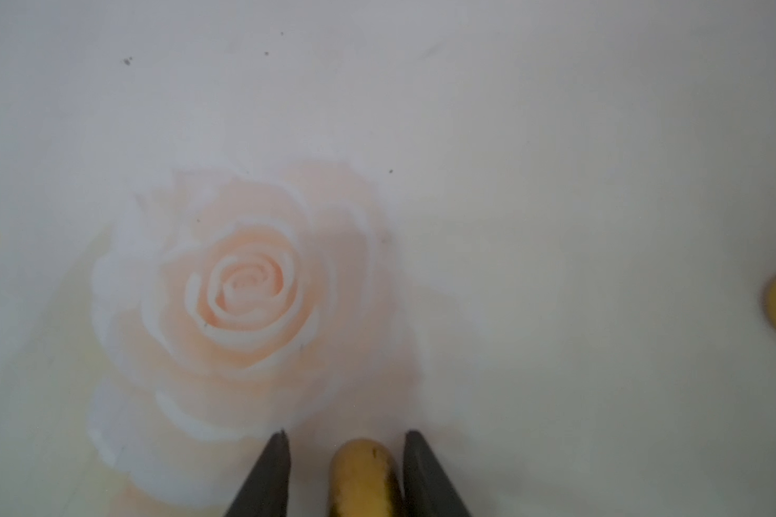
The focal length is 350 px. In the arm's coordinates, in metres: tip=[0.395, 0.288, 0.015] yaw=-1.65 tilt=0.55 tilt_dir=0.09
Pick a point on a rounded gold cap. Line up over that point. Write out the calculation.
Rounded gold cap: pixel (363, 488)
Where the gripper would land: (347, 447)
Error right in the picture ~ 0.004 m
Error up in the picture ~ -0.004 m
Picture right, in the arm's axes = (cos(yaw), sin(yaw)) = (cos(-1.65), sin(-1.65)) = (-0.079, -0.997)
Picture up, in the arm's axes = (-sin(yaw), cos(yaw)) = (0.997, -0.079)
Move = error right * picture right + error up * picture up = 0.004 * (-0.079, -0.997) + (-0.004) * (0.997, -0.079) = (-0.004, -0.004) m
Goal = tip + move = (0.395, 0.288) + (-0.004, -0.004) = (0.391, 0.284) m
Distance to move = sqrt((-0.004)**2 + (-0.004)**2) = 0.006 m
Lined up already (within 0.02 m)? 0.006 < 0.02, so yes
